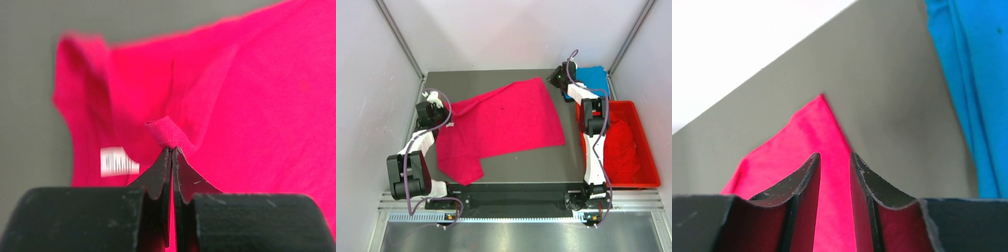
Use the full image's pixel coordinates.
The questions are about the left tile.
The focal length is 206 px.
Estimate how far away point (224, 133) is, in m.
0.271
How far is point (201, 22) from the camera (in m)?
0.300
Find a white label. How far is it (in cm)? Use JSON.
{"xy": [118, 161], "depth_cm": 22.9}
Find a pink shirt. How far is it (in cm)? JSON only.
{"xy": [236, 94], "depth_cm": 28.8}
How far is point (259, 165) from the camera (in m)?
0.280
